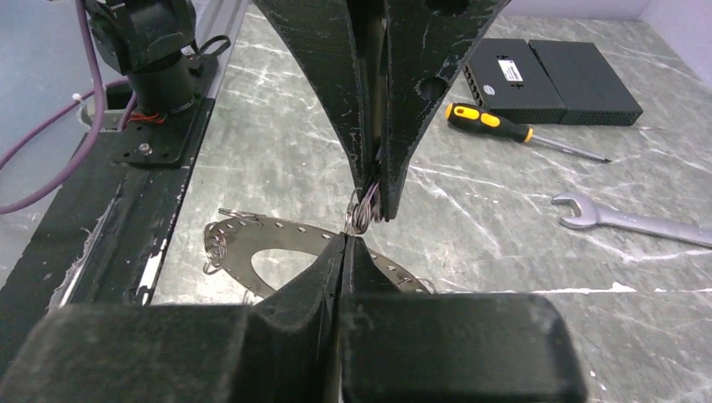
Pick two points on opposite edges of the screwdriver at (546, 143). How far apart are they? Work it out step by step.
True size ≈ 19.7 cm
Opposite edges: (447, 110), (603, 162)
Size in the image = √((603 − 447)² + (162 − 110)²) = 164 px
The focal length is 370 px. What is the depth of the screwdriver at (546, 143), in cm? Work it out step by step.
Depth = focal length × true size / size in the image = 370 × 19.7 / 164 = 44.4 cm
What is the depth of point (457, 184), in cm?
39.7
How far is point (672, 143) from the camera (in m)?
0.46
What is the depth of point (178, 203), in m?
0.36
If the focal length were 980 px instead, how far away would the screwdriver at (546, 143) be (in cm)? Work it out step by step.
Depth = focal length × true size / size in the image = 980 × 19.7 / 164 = 117.7 cm
